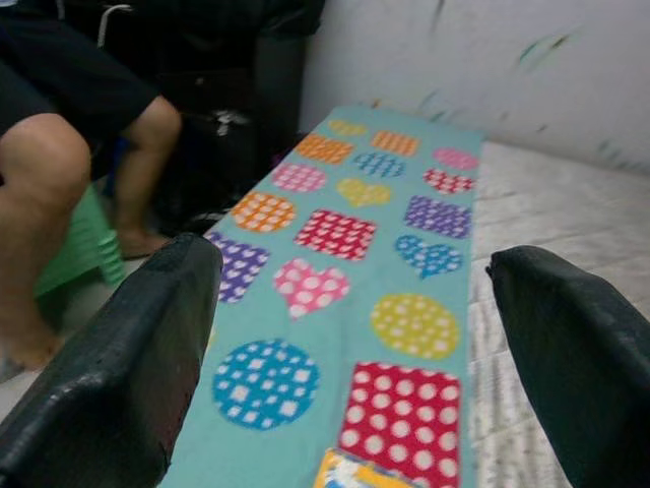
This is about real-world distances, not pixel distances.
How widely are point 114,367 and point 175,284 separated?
19 mm

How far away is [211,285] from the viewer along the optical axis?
0.092 meters

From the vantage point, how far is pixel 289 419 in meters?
0.473

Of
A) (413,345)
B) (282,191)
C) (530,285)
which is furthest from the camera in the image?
(282,191)

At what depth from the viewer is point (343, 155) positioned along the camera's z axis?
3.532 feet

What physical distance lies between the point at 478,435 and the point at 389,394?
111 mm

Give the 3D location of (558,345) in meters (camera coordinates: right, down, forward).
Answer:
(0.042, 0.019, 0.075)

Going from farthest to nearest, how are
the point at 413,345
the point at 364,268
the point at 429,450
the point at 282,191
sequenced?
the point at 282,191, the point at 364,268, the point at 413,345, the point at 429,450

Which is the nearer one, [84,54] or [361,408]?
[361,408]

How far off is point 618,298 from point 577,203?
1.134 meters

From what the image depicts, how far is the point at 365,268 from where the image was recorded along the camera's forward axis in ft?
2.356

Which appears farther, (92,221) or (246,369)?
(92,221)

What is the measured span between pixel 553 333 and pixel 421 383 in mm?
495

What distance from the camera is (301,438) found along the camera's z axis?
45.5 centimetres

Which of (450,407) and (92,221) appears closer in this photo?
(450,407)

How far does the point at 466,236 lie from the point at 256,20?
0.713 meters

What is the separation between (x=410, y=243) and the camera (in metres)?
0.802

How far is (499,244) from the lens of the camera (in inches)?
33.14

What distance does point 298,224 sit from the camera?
0.803 meters

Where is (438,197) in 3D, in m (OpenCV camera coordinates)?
(0.261, -0.097, 0.964)

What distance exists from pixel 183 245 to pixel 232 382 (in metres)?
0.460

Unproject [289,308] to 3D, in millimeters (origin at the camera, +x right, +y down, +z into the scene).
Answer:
(-52, 101, 619)

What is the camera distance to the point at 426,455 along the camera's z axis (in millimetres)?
459
